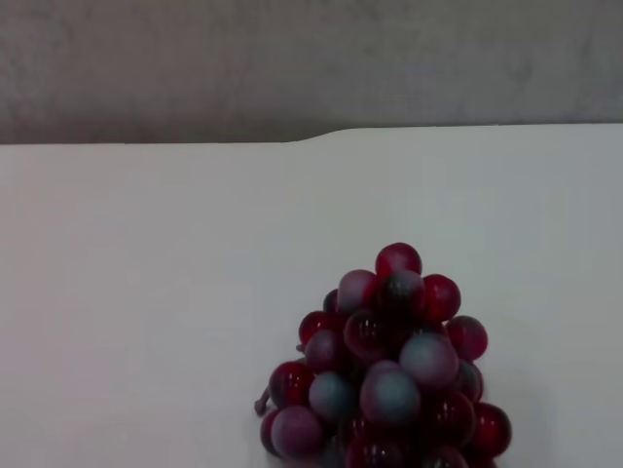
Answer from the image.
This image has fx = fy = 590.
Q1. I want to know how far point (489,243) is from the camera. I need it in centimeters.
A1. The camera is 35.1 centimeters from point (489,243).

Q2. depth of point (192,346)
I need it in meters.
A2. Approximately 0.294 meters.

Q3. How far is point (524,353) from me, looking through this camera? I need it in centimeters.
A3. Depth: 27.9 centimeters.

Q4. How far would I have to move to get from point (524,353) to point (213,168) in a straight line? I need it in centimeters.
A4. Estimated: 26.5 centimeters.

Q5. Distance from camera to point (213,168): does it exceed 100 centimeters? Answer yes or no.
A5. No.

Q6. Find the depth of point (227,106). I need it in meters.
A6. It's about 0.494 meters away.

